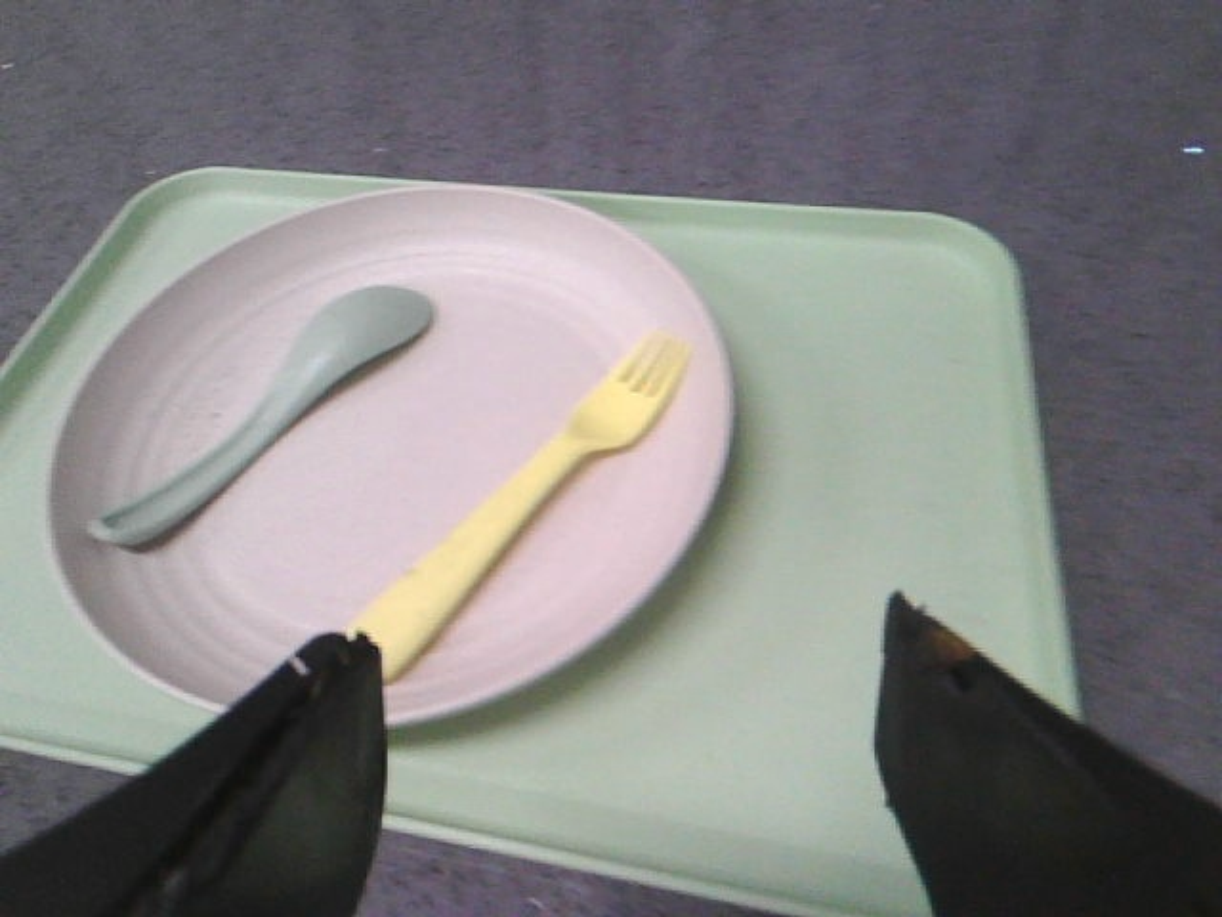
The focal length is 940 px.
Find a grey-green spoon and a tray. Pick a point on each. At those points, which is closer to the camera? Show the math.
Grey-green spoon: at (367, 323), depth ~ 36.0 cm
Tray: at (694, 759), depth ~ 26.1 cm
Compare the depths: 26.1 < 36.0
Closer: tray
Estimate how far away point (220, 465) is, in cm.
33.2
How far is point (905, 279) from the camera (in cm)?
37.2
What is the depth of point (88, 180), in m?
0.467
